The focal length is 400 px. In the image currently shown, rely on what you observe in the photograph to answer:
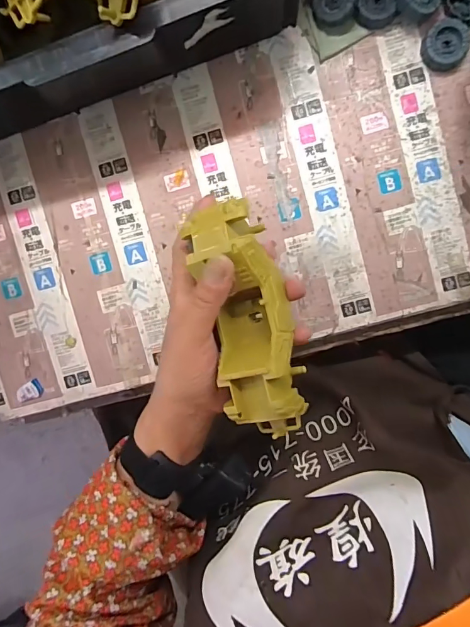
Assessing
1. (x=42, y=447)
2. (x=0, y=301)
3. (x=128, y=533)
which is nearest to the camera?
(x=128, y=533)

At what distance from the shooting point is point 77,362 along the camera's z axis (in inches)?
16.36

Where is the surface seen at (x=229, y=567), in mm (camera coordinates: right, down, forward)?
(-3, 169, 269)

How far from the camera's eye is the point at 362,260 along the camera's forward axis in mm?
378

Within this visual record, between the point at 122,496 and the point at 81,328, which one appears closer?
the point at 122,496

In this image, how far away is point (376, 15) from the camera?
13.89 inches

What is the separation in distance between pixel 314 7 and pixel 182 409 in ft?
1.19

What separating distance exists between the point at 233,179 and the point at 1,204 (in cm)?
23.2

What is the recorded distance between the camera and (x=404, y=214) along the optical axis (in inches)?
14.63

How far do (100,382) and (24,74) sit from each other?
27.1cm

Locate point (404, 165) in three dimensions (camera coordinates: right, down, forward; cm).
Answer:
(15.7, -13.7, 36.8)

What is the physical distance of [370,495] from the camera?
27.6 cm

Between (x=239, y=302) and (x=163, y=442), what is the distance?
0.12 metres

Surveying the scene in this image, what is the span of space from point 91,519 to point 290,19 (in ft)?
1.44

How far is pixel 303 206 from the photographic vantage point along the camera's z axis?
1.248 ft

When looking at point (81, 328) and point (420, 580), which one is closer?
point (420, 580)

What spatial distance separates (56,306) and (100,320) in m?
0.05

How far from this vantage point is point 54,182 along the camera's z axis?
0.40 meters

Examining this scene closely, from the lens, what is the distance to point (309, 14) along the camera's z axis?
36.0 centimetres

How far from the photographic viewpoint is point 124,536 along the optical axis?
0.30m

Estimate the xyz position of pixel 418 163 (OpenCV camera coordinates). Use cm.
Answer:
(17.0, -13.8, 36.6)

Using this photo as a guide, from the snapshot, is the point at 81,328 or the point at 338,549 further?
the point at 81,328

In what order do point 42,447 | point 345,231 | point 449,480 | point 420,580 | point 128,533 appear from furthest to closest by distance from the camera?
point 42,447, point 345,231, point 128,533, point 449,480, point 420,580
